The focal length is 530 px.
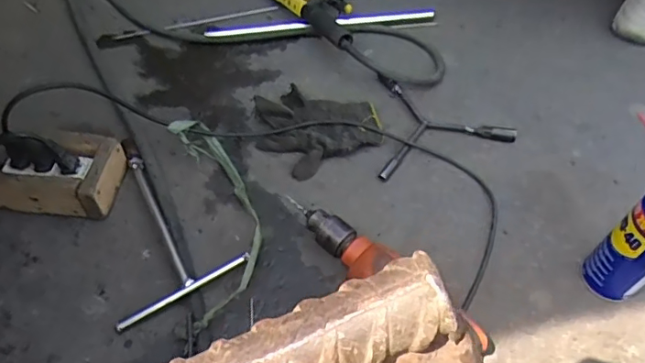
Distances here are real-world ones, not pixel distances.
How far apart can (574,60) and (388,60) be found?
31.7 cm

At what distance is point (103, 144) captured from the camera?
65.5 cm

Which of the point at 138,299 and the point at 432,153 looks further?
the point at 432,153

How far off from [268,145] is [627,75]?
23.09 inches

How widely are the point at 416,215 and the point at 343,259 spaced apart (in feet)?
0.453

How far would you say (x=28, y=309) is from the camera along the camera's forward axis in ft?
1.910

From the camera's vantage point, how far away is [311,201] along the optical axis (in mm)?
687

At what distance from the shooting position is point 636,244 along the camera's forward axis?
551mm

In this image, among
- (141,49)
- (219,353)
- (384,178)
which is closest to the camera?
(219,353)

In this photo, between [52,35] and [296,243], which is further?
[52,35]

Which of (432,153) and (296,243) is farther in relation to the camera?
(432,153)

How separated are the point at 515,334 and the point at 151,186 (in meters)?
0.471

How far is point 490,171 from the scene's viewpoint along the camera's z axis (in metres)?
0.725

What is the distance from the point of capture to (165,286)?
609mm

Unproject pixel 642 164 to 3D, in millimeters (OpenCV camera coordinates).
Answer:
(454, -24, 752)

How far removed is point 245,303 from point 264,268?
4.7cm

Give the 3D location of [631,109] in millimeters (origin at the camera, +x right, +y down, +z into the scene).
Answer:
(465, -108, 799)

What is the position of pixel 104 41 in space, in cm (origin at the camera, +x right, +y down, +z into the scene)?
(-34.1, -21.9, 83.3)

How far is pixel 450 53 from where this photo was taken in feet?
2.778

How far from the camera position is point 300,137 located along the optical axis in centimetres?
72.0

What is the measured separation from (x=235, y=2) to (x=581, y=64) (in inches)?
22.77

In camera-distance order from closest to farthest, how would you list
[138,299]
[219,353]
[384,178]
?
[219,353]
[138,299]
[384,178]

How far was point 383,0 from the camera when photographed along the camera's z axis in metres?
0.905
